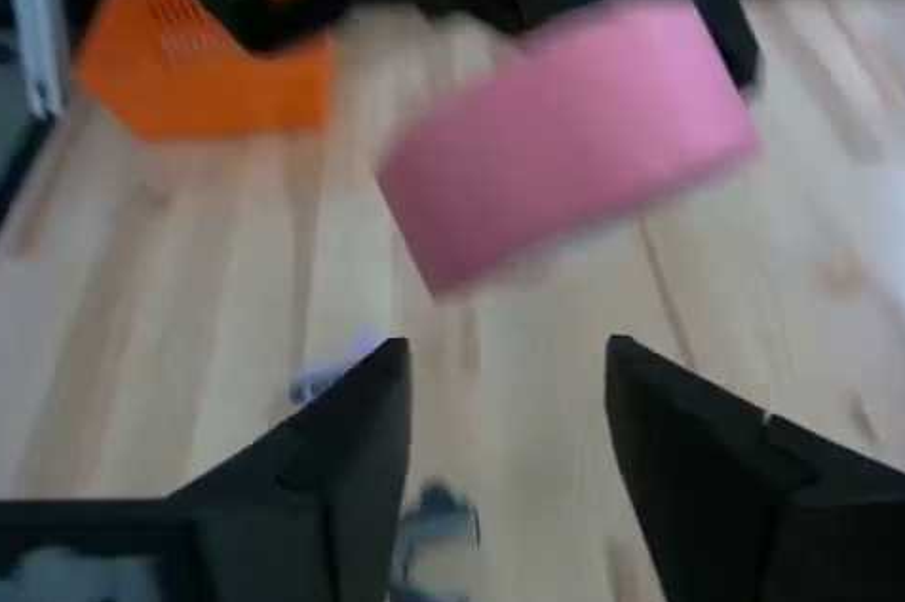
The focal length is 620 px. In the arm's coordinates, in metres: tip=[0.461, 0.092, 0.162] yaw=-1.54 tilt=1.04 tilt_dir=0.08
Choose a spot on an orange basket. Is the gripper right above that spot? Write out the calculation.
Orange basket: at (168, 71)
Where the gripper would land: (524, 588)
Error right in the picture: about -0.194 m
Error up in the picture: about 0.262 m
Picture right, in the arm's axes = (cos(yaw), sin(yaw)) = (cos(-1.54), sin(-1.54)) = (0.031, -1.000)
Picture up, in the arm's axes = (-sin(yaw), cos(yaw)) = (1.000, 0.031)
Move = error right * picture right + error up * picture up = -0.194 * (0.031, -1.000) + 0.262 * (1.000, 0.031) = (0.256, 0.202) m
Target = tip + move = (0.461, 0.092) + (0.256, 0.202) = (0.717, 0.294) m
Length of the move = sqrt(0.256^2 + 0.202^2) = 0.326 m
Lined up (within 0.02 m)? 0.326 >= 0.02, so no
